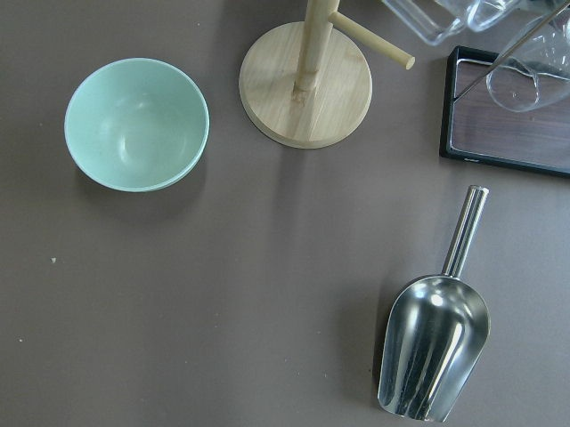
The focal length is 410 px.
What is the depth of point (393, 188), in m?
0.455
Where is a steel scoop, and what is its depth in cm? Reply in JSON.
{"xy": [436, 342], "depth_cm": 41.2}
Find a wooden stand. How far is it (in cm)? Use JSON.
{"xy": [305, 84], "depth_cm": 44.3}
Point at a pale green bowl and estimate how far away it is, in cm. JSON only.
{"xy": [136, 124], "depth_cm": 43.8}
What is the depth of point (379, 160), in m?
0.460
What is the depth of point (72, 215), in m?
0.426
